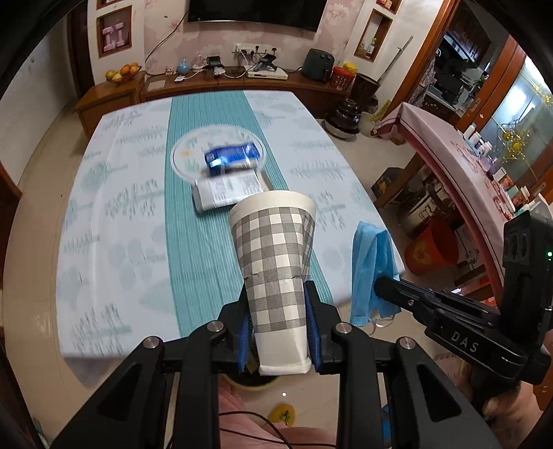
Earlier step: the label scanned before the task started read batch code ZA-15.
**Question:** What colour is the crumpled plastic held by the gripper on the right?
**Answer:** Light blue

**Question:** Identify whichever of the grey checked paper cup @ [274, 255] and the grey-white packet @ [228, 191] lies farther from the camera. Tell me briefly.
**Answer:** The grey-white packet is the farther one.

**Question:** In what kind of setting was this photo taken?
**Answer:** It was taken indoors, in a furnished room with a large table in the middle.

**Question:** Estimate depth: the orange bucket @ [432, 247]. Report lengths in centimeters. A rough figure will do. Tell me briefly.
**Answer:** Estimated at 97 centimetres.

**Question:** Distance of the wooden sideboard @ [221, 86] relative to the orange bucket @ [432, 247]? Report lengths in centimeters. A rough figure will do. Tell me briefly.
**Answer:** They're about 172 centimetres apart.

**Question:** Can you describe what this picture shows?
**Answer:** Two black robot grippers reach over a patterned table, one with a checked packet and the other with a piece of crumpled plastic, with wooden furniture and household items around the room.

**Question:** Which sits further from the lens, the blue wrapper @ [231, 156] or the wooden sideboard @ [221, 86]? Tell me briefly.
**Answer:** It would be the wooden sideboard.

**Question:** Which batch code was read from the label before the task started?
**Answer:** The batch code was ZA-15.

